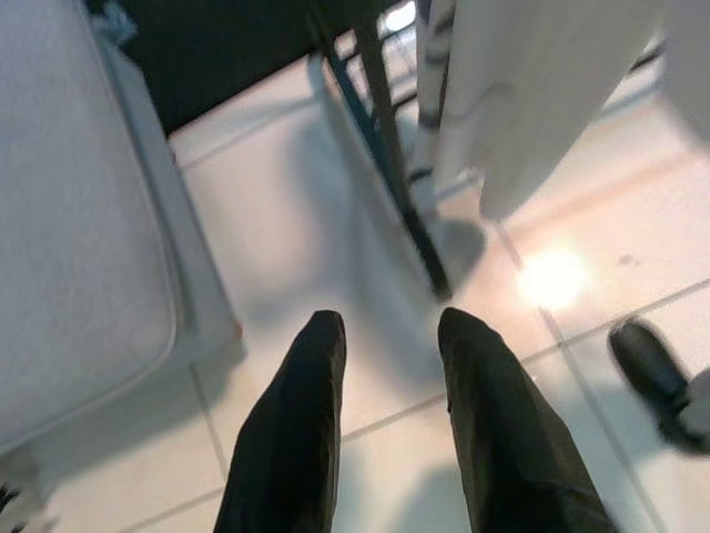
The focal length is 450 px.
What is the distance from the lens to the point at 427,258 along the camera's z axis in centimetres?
61.0

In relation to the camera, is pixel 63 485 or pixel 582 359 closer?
pixel 582 359

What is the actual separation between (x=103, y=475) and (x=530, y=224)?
0.809 metres

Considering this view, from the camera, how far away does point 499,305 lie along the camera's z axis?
643 mm

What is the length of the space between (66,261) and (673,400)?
0.651m

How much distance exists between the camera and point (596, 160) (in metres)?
0.655

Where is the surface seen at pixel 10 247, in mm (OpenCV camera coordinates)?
(-317, -14, 405)

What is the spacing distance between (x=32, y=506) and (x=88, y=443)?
11.8cm

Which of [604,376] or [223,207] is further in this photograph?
[223,207]

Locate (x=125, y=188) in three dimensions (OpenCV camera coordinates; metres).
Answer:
(-0.217, -0.069, 0.414)

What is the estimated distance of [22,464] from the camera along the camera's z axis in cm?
73.3

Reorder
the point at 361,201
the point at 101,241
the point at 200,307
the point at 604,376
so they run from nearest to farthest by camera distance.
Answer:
the point at 101,241 < the point at 200,307 < the point at 604,376 < the point at 361,201

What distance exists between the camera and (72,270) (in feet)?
1.266

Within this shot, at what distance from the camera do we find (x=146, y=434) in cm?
74.9

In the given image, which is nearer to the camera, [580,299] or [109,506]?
[580,299]

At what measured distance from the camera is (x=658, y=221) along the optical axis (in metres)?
0.623

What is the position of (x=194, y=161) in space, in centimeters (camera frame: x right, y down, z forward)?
(-30.6, -18.6, 82.7)

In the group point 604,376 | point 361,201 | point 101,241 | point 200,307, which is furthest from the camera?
point 361,201

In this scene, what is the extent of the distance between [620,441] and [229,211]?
26.98 inches

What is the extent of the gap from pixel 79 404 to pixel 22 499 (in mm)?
523

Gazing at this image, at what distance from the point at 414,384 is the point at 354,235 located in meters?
0.242

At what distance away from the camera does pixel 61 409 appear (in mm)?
396

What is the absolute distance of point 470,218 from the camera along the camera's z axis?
0.676m
